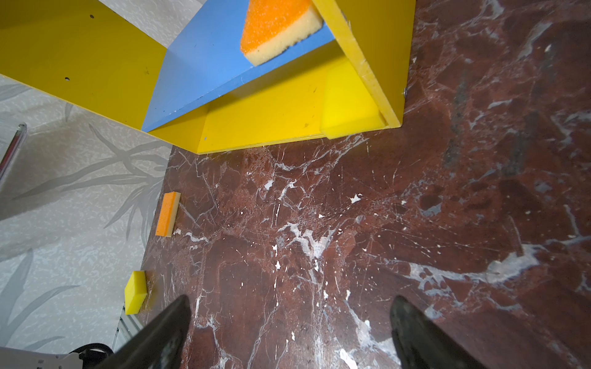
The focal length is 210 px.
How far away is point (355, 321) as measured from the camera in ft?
0.705

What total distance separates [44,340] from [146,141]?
590 mm

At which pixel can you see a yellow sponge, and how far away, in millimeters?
(348, 105), 239 millimeters

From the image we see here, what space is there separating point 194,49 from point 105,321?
795 millimetres

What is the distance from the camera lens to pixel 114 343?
65.3cm

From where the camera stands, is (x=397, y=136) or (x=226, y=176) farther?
(x=226, y=176)

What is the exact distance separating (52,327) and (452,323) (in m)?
0.911

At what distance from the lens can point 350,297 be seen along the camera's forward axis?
8.83 inches

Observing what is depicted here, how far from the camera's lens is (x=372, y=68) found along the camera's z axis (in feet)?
0.540

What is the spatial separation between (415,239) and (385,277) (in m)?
0.046

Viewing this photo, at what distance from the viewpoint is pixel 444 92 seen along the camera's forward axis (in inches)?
8.37

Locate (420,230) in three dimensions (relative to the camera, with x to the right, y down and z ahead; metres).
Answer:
(0.126, 0.039, 0.197)

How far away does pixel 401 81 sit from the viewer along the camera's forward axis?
0.225 metres

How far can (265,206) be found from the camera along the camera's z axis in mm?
348

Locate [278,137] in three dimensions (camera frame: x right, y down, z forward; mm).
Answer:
(-16, -77, 352)

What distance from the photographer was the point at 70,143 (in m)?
0.610

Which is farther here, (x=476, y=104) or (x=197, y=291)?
(x=197, y=291)

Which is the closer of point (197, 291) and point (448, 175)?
point (448, 175)
